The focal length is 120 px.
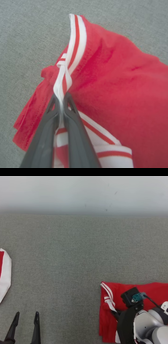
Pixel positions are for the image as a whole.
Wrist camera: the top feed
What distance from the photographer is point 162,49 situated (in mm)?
152

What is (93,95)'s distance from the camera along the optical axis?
135mm

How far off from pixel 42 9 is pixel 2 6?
0.223 ft

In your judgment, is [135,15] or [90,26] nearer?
[90,26]

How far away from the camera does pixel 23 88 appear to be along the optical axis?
142 millimetres

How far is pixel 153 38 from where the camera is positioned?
0.15 metres

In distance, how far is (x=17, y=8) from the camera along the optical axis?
0.546ft

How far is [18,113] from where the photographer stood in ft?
0.45

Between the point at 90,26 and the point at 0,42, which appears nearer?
the point at 90,26

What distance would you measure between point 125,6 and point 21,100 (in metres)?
0.19

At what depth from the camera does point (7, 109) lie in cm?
13.8

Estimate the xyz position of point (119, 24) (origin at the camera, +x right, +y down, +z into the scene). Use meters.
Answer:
(0.044, -0.076, 0.160)

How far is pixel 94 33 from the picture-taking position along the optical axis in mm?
130

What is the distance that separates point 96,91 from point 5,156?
145mm

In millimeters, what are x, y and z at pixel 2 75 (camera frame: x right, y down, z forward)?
(-112, -13, 145)

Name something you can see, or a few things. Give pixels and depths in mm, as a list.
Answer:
- garment [125,93]: 131 mm

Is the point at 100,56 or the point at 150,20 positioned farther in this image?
the point at 150,20

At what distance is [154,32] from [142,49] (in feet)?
0.10
